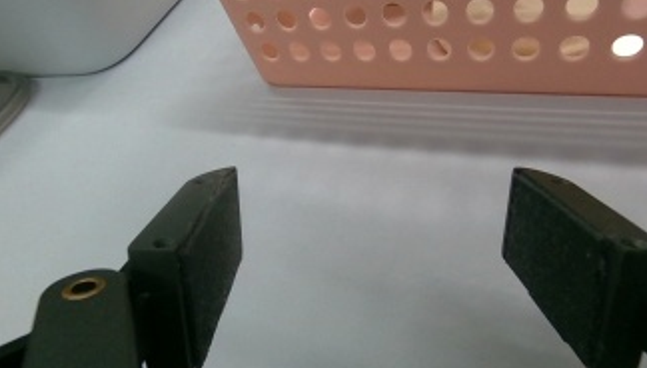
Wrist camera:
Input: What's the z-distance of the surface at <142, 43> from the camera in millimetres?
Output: 284 millimetres.
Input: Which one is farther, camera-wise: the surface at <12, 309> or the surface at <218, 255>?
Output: The surface at <12, 309>.
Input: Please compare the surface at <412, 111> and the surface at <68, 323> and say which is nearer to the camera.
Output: The surface at <68, 323>.
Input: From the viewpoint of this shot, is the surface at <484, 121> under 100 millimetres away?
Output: No.
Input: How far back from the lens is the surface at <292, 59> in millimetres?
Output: 189 millimetres.
